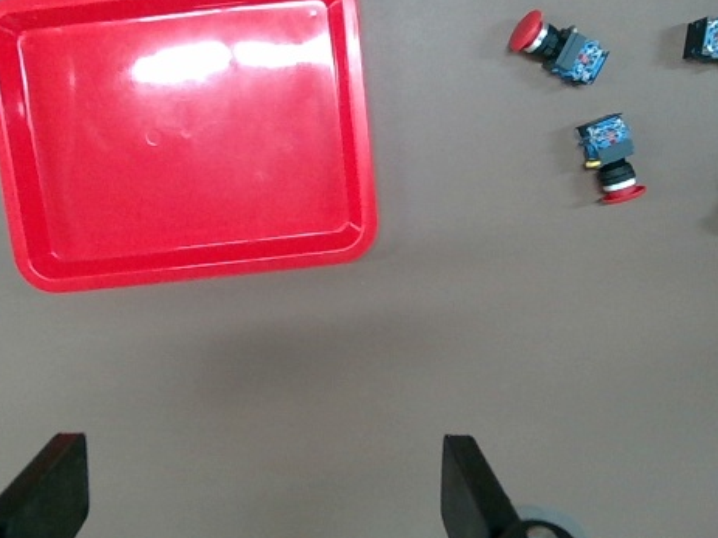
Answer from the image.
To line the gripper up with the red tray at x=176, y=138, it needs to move 10.9 centimeters to the left.
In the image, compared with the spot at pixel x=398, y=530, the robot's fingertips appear higher.
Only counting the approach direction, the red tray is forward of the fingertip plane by 40.3 centimeters.
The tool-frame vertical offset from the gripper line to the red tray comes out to 10.3 centimeters up.
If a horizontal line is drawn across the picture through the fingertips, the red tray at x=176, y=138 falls above it.
